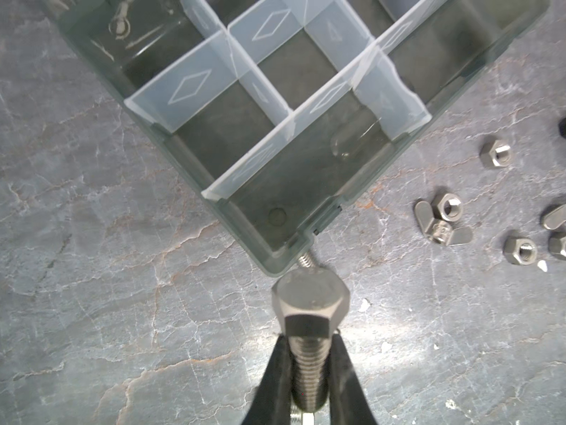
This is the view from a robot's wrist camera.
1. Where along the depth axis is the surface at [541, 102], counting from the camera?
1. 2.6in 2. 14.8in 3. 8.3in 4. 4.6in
3. 8.3in
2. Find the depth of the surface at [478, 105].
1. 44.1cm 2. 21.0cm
2. 21.0cm
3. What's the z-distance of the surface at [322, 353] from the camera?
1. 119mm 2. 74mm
2. 74mm
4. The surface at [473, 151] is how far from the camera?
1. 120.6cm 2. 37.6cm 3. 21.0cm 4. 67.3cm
3. 21.0cm
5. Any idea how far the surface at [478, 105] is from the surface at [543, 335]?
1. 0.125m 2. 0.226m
2. 0.226m
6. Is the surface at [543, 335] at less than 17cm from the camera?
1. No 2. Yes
1. No
